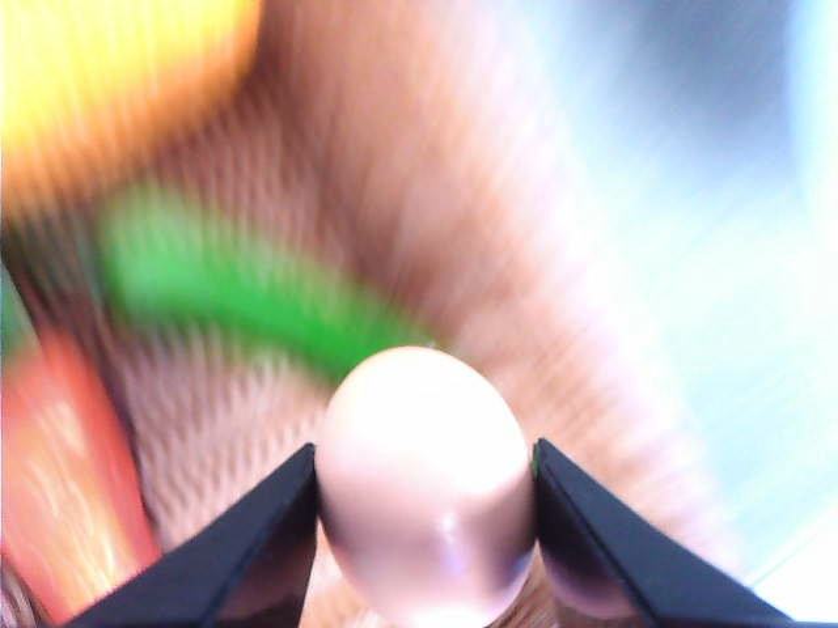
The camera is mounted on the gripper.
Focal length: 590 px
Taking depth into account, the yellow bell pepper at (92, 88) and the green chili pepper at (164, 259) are 1.8 inches apart.
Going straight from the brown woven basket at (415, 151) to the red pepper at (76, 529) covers 5.4 inches.
